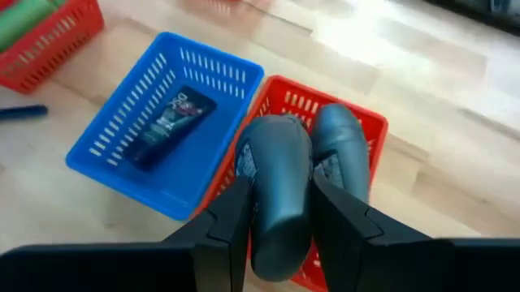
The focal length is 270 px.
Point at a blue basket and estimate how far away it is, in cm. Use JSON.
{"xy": [179, 62], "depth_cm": 27.6}
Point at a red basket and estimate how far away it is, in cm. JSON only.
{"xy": [45, 47], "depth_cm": 27.6}
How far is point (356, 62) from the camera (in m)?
0.311
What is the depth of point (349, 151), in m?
0.189
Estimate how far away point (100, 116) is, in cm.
22.3
